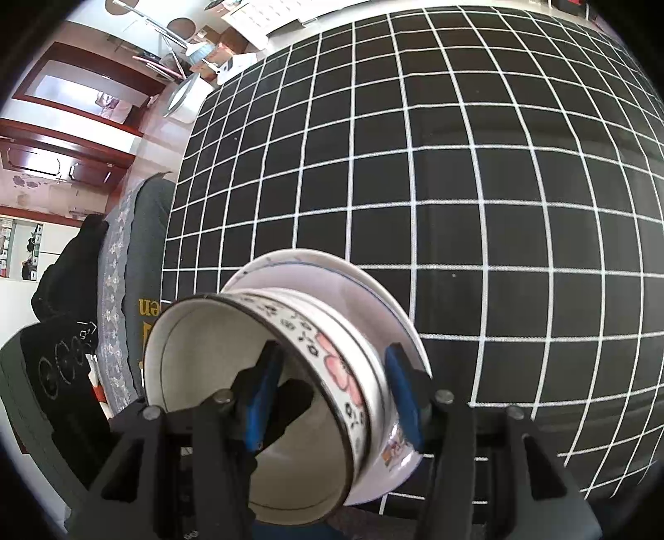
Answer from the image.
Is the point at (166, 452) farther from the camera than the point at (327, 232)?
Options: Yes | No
No
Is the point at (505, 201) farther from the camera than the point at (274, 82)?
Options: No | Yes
No
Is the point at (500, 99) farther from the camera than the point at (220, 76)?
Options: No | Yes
No
